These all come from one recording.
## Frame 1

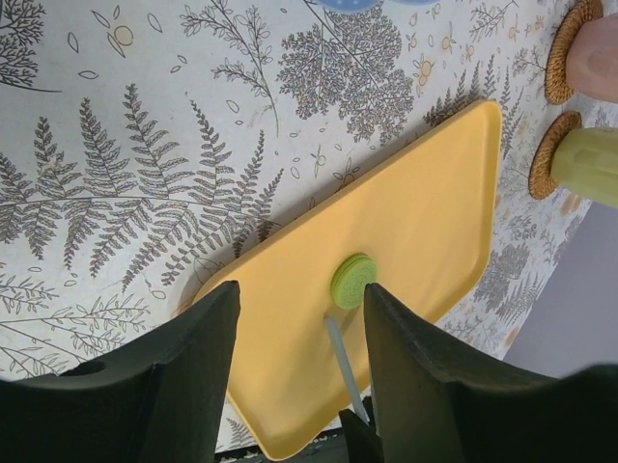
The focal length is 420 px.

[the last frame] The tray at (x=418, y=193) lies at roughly 341 mm from the camera.
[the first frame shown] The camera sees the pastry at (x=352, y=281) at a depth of 320 mm.
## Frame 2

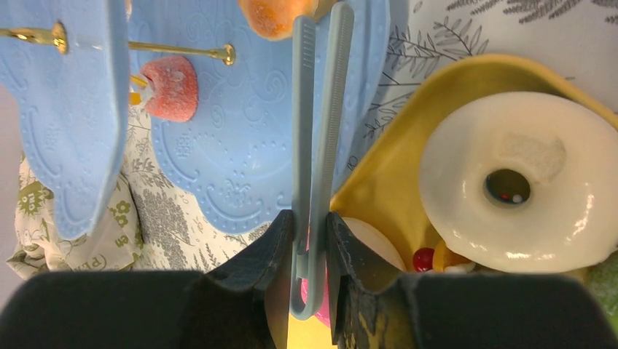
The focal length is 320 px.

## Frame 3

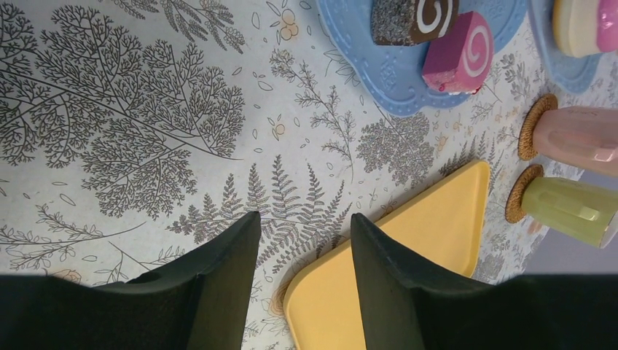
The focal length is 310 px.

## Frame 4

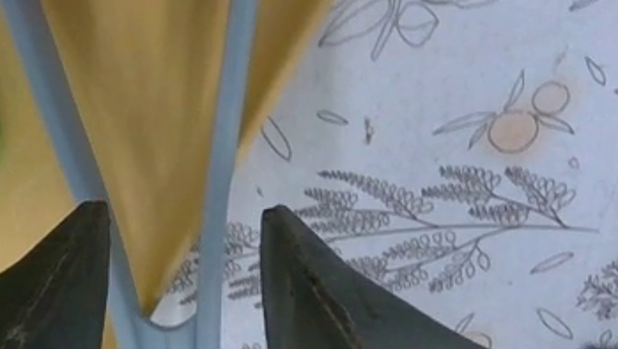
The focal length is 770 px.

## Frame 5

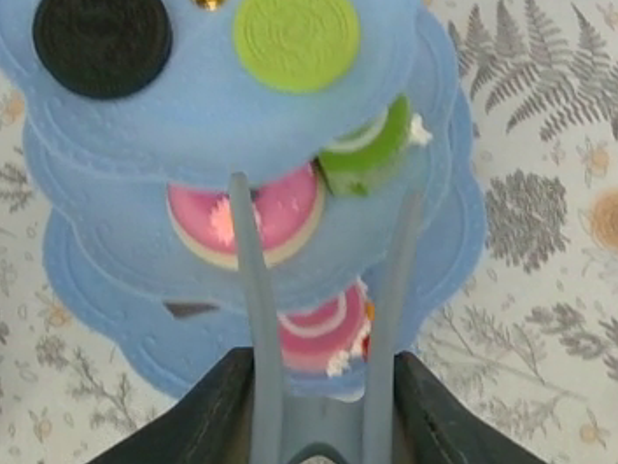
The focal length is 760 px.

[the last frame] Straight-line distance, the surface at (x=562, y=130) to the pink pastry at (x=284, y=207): 233 mm.
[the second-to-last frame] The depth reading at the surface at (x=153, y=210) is 176 mm.
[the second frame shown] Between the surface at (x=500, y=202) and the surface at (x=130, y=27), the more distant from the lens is the surface at (x=130, y=27).
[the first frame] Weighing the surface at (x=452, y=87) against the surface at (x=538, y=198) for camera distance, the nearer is the surface at (x=452, y=87).
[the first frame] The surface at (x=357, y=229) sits 310 mm from the camera.
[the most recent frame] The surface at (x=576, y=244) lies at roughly 448 mm from the camera.
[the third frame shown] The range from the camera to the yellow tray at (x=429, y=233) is 387 mm.
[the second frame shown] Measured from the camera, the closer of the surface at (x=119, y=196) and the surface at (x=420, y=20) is the surface at (x=420, y=20).
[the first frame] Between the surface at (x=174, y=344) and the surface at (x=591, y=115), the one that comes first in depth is the surface at (x=174, y=344).
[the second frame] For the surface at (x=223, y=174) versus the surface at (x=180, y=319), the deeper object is the surface at (x=223, y=174).
